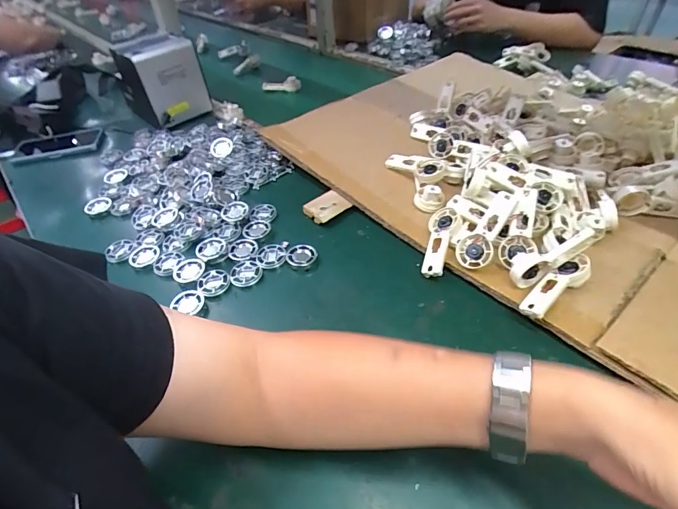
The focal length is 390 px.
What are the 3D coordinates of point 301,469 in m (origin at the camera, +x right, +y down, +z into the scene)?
(-0.032, 0.181, 0.326)

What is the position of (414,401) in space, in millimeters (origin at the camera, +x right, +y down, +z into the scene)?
(51, 99, 261)

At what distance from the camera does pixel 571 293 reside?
1.326ft

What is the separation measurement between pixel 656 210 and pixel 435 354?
17.39 inches

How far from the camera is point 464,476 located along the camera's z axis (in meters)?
0.312

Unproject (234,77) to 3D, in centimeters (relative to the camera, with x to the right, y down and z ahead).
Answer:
(-28.4, -48.1, 105.6)

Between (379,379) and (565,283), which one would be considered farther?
(565,283)

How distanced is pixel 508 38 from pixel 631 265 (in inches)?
42.83

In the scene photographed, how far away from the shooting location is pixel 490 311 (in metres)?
0.425

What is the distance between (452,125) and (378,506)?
562 mm

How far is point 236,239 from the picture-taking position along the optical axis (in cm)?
53.8

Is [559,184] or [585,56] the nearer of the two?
[559,184]

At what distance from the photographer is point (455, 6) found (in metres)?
1.175

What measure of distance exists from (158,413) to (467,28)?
1308mm

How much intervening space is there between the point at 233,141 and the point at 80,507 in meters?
0.646

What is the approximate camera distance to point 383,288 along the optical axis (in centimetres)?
47.5

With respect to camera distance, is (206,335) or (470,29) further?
(470,29)

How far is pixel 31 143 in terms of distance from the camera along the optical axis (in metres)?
0.825

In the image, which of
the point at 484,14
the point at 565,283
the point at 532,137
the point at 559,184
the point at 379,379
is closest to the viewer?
the point at 379,379

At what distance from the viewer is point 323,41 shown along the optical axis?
1.131 metres

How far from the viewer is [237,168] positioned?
25.43 inches

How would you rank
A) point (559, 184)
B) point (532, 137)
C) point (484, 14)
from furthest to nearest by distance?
point (484, 14) → point (532, 137) → point (559, 184)

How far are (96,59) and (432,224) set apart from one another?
1266mm
